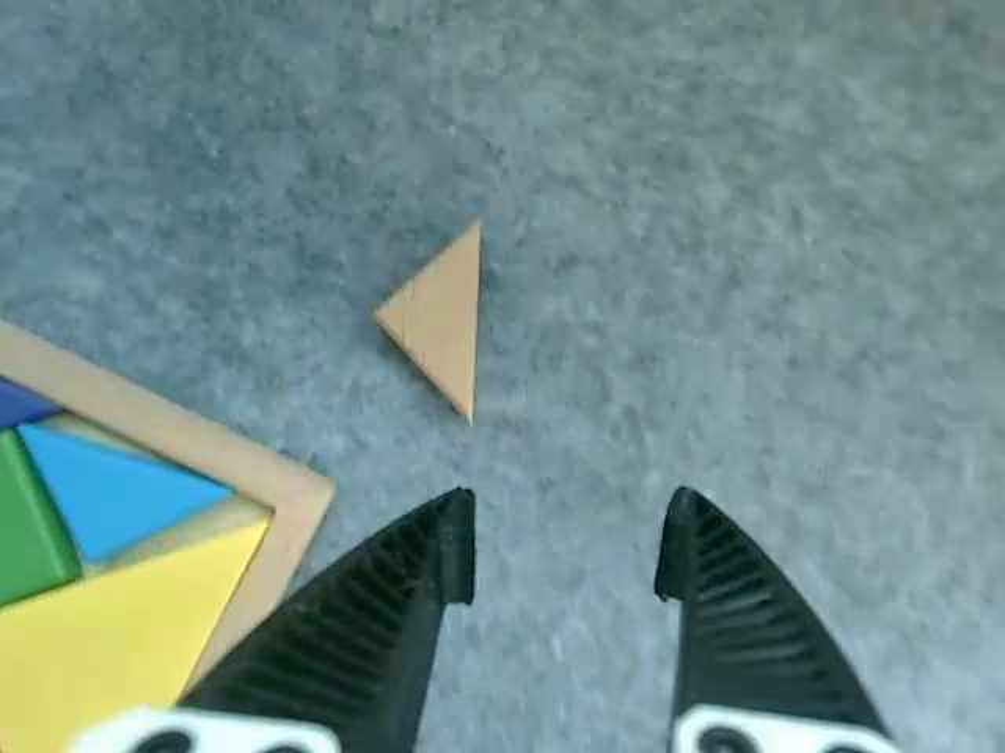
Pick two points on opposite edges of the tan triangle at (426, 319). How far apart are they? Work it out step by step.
Actual span ~ 2.4 cm
Endpoints: (374, 318), (477, 321)
Apparent span = sqrt((477 - 374)**2 + (321 - 318)**2) = 103 px
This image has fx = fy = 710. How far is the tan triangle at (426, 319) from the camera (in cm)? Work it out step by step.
Distance from the camera = focal length * actual span / apparent span = 710 * 2.4 / 103 = 16.5 cm
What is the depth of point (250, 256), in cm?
17.2
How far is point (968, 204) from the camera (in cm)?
18.9
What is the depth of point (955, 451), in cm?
18.6
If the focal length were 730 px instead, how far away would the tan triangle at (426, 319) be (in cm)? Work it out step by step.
Distance from the camera = focal length * actual span / apparent span = 730 * 2.4 / 103 = 17.0 cm
